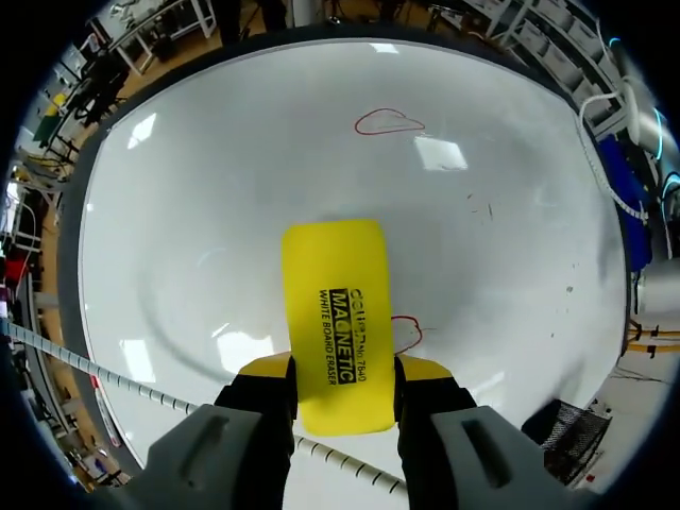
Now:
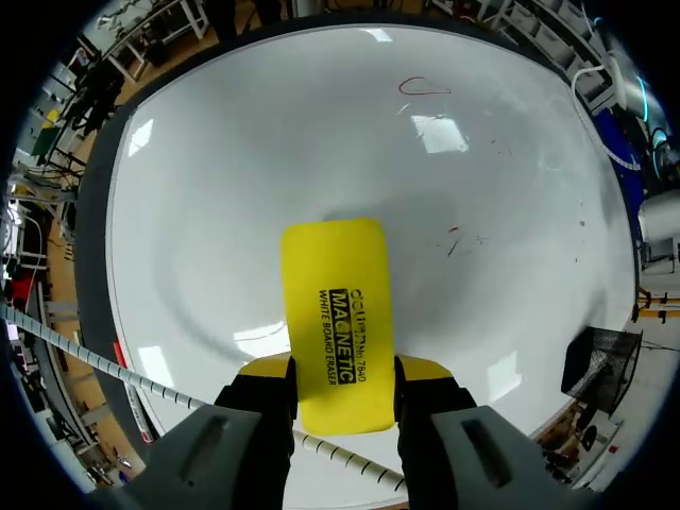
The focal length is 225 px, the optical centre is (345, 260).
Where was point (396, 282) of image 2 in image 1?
hidden
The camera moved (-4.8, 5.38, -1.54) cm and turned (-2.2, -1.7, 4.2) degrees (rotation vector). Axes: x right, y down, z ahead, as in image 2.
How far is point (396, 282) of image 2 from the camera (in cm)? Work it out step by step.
In image 1: hidden, so can't triangulate
Depth ≈ 14.8 cm
